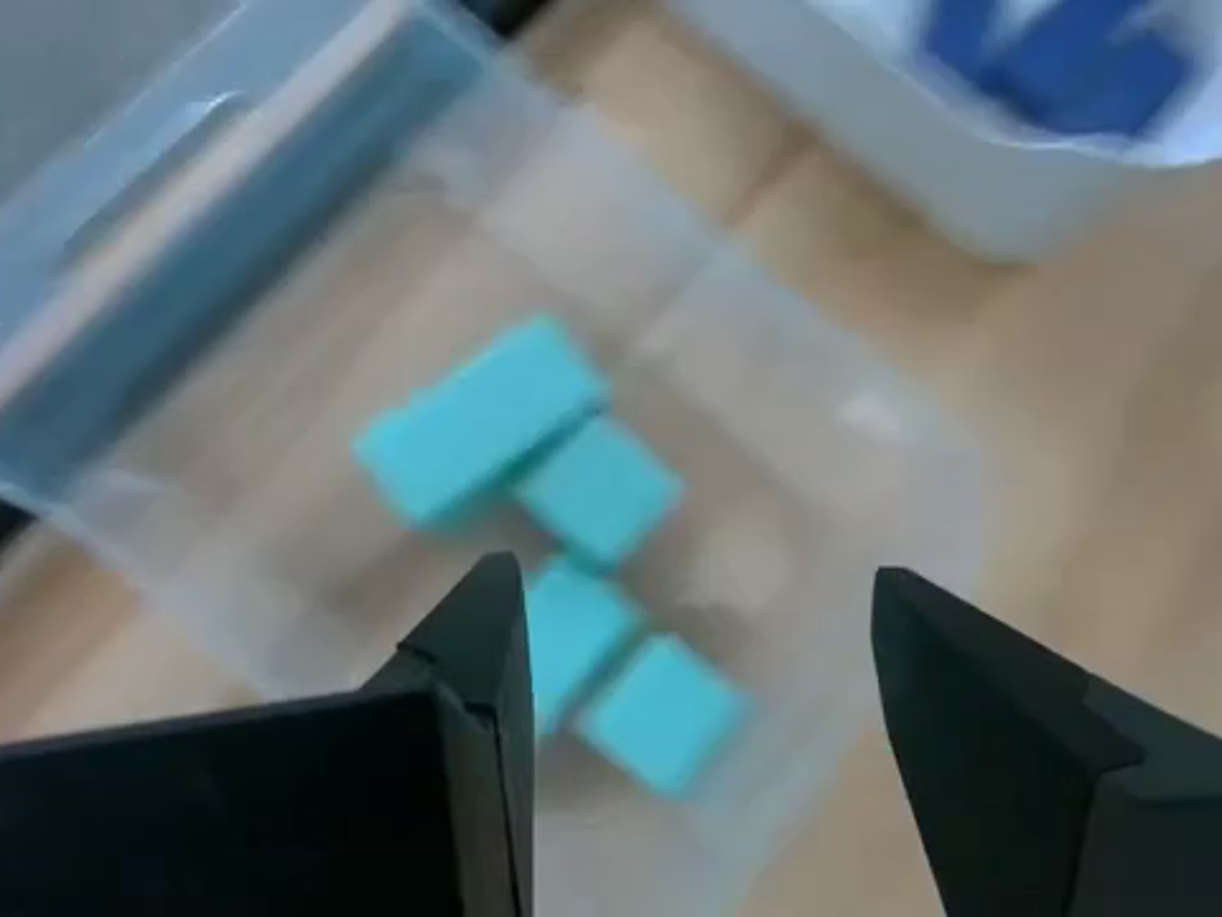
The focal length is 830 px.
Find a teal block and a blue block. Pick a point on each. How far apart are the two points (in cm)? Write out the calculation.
Teal block: pixel (444, 447), depth ≈ 20.7 cm
Blue block: pixel (663, 717), depth ≈ 20.2 cm
Offset in the image plane ≈ 8.6 cm
Depth offset = 20.7 - 20.2 = 0.5 cm
Distance = √(offset in the image plane² + depth offset²) = √(8.6² + 0.5²) = 8.6 cm
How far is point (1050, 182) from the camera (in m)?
0.220
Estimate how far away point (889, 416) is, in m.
0.258
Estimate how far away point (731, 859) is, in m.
0.231
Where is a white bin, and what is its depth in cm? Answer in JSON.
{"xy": [1009, 189], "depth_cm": 23.3}
